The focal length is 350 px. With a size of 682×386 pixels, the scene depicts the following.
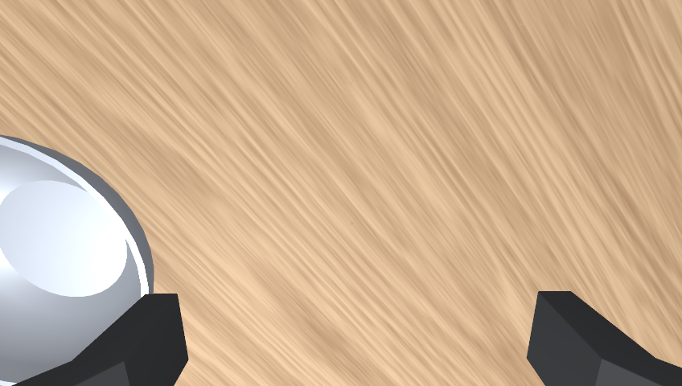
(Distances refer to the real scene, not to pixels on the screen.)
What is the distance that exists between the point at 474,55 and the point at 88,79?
0.176 metres

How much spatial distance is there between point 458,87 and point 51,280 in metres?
0.231

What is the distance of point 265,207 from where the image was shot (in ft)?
0.581

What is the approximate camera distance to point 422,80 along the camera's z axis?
0.159m

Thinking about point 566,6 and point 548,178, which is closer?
point 566,6

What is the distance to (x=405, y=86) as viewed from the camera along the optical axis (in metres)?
0.160

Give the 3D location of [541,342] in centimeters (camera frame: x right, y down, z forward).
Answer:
(5.2, 3.9, 9.1)

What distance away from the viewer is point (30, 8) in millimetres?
149

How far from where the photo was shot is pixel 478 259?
0.186 meters

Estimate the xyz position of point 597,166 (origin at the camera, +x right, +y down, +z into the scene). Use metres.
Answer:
(0.127, -0.013, 0.171)

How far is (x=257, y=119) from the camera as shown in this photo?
0.164 meters

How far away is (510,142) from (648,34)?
0.072 meters

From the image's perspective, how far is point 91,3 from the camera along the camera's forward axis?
0.149 metres

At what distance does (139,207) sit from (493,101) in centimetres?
18.1

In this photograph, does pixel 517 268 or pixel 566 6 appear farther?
pixel 517 268

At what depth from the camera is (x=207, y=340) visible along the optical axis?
201 mm
